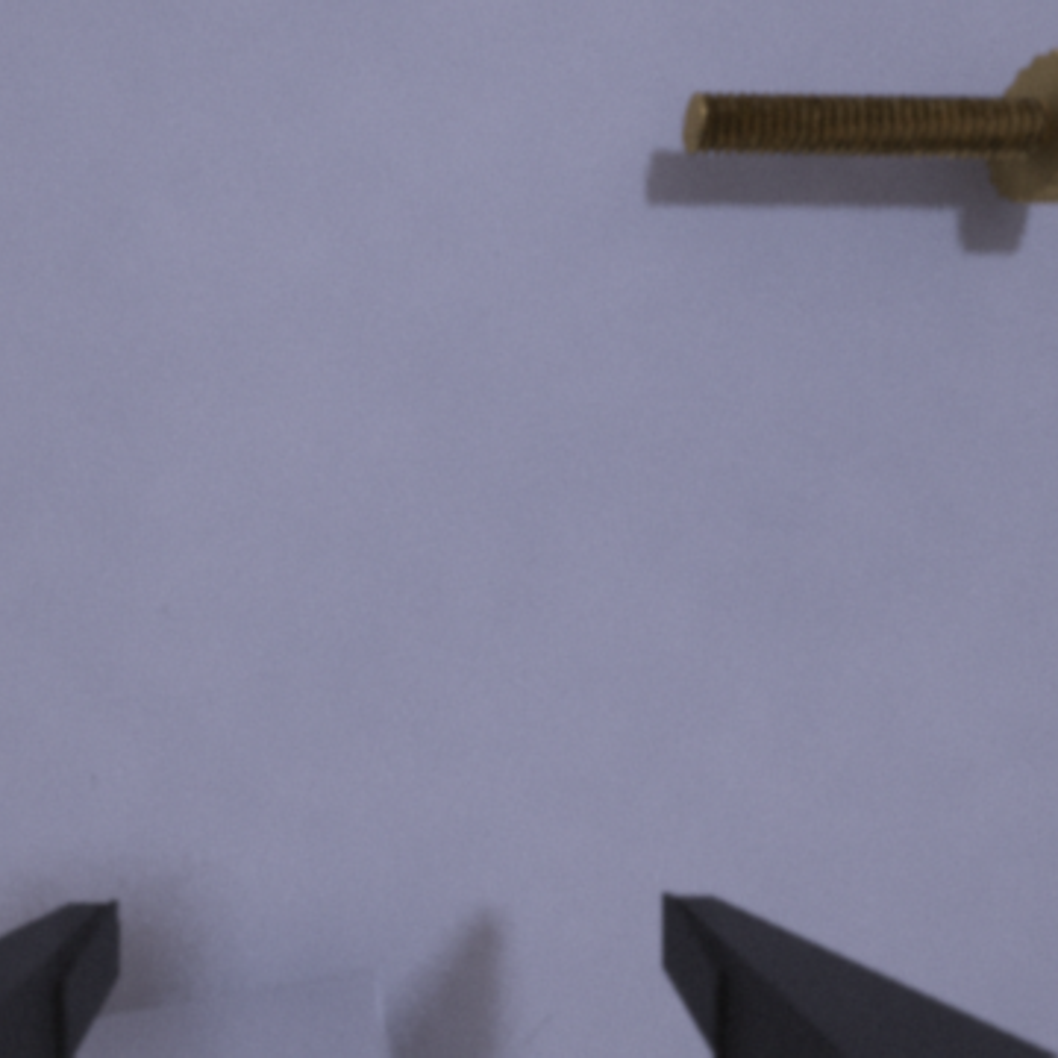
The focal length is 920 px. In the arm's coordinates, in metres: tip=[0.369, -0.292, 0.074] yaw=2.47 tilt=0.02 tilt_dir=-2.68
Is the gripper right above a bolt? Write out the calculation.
Bolt: pixel (1030, 133)
Where the gripper would land: (388, 782)
Gap right in the picture ≈ 0.107 m
Gap up in the picture ≈ 0.112 m
Picture right, in the arm's axes = (cos(yaw), sin(yaw)) = (cos(2.47), sin(2.47)) = (-0.783, 0.622)
Picture up, in the arm's axes = (-sin(yaw), cos(yaw)) = (-0.622, -0.783)
Move = gap right × picture right + gap up × picture up = 0.107 × (-0.783, 0.622) + 0.112 × (-0.622, -0.783) = (-0.153, -0.021) m
Goal = tip + move = (0.369, -0.292) + (-0.153, -0.021) = (0.216, -0.313) m
Distance to move = √((-0.153)² + (-0.021)²) = 0.154 m
Lined up (within 0.02 m)? 0.154 ≥ 0.02, so no
